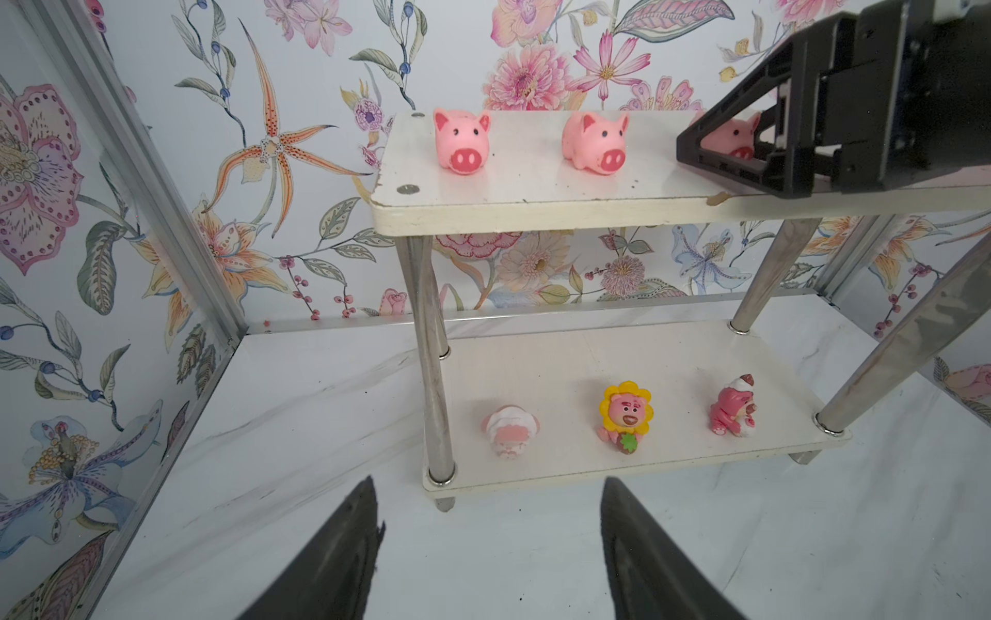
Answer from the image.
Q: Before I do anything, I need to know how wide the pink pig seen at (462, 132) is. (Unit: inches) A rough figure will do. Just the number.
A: 1
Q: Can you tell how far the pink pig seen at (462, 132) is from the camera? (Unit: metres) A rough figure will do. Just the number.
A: 0.19
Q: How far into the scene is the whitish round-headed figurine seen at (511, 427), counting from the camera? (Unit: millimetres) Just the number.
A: 342
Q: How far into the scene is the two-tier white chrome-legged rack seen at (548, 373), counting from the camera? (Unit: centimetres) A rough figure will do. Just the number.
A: 46
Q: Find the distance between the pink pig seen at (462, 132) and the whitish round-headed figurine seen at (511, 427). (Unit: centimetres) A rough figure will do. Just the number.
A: 26
